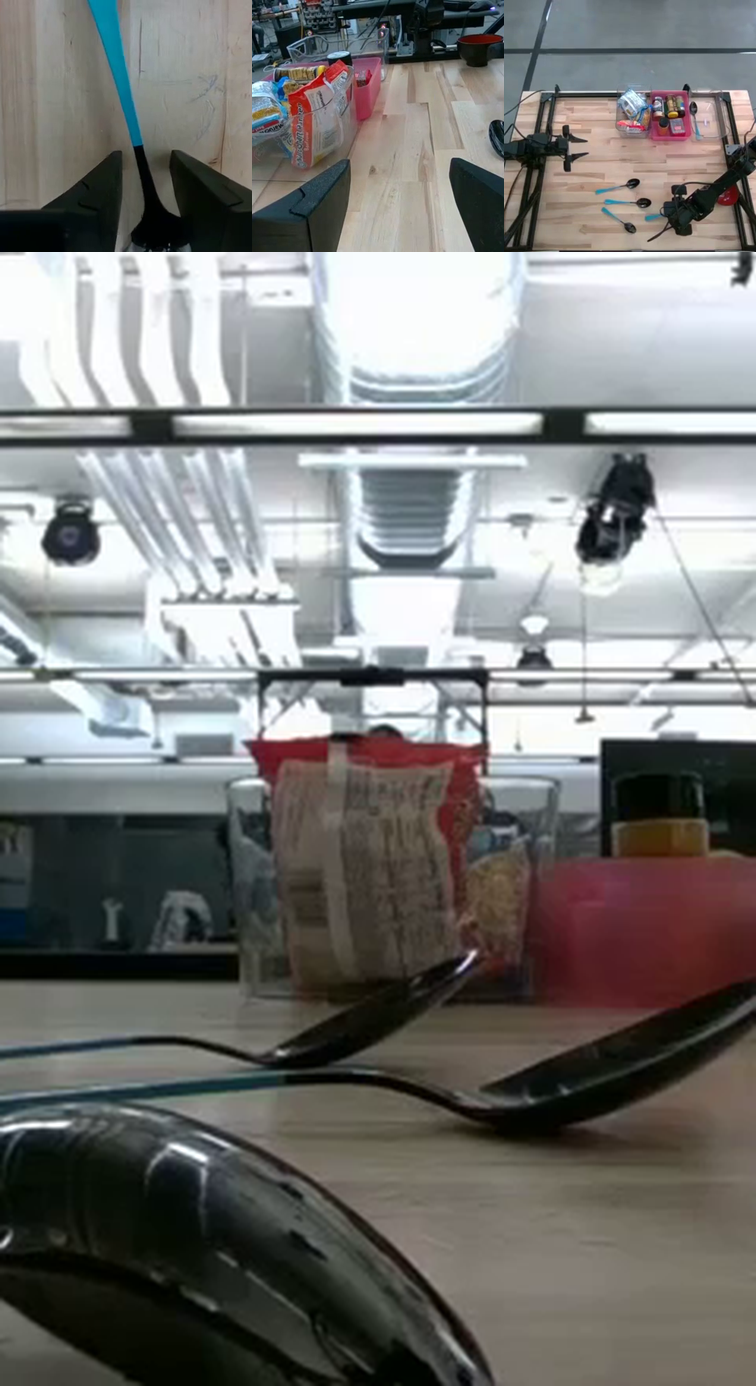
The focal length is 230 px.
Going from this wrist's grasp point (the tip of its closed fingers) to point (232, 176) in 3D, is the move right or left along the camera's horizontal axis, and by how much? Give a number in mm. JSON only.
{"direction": "right", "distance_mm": 41}

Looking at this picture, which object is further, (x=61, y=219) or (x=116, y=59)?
(x=116, y=59)

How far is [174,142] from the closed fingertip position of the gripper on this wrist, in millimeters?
16

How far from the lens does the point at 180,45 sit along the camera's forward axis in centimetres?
10.6

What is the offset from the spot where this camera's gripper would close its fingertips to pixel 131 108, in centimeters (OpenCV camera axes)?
(-1.0, -2.7, -0.5)

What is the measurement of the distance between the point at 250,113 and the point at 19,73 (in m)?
0.11

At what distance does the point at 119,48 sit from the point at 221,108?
0.06 meters

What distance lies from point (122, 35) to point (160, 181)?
0.07 meters

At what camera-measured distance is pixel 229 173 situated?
0.11 m

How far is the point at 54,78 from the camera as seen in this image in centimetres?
10.8

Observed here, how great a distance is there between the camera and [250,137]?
0.11 metres

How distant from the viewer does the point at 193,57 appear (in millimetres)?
107

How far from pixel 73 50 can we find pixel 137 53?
0.098 ft

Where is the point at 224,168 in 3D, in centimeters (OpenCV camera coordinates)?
(4.8, 2.1, 11.1)

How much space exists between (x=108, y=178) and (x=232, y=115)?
0.07 metres

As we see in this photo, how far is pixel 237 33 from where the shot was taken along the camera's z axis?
0.346ft

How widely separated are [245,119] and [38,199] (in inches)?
4.30

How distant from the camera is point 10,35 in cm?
10.7

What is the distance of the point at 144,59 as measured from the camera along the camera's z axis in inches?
4.21

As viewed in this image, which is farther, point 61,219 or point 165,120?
point 165,120

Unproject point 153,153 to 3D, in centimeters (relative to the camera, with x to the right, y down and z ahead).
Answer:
(1.3, 1.3, 11.1)

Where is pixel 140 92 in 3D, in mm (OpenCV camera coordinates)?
(7, -16, 108)

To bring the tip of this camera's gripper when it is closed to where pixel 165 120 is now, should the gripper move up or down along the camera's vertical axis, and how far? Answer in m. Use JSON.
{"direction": "up", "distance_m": 0.021}

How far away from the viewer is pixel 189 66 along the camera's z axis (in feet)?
0.35

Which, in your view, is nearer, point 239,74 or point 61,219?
point 61,219
